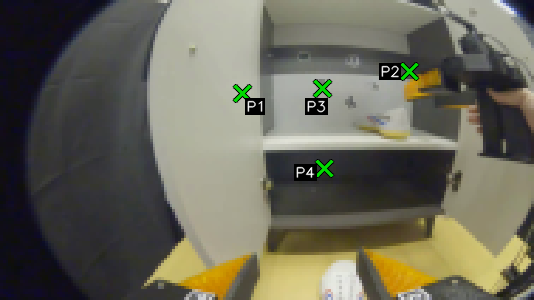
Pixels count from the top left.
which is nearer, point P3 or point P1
point P1
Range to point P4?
approximately 62.0 cm
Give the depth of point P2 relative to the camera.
approximately 50.6 cm
